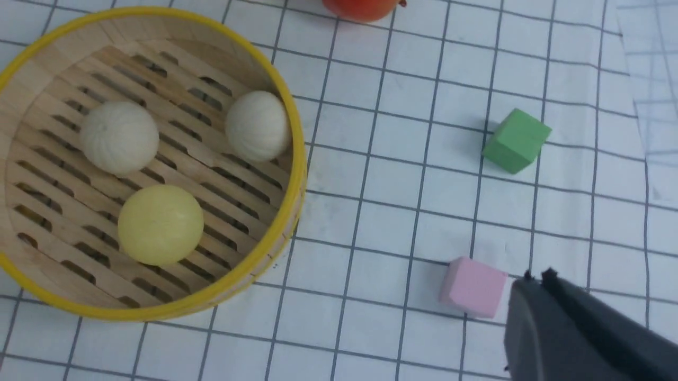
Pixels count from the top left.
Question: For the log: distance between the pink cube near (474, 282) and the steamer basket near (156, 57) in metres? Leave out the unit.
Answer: 0.302

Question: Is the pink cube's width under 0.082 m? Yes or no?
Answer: Yes.

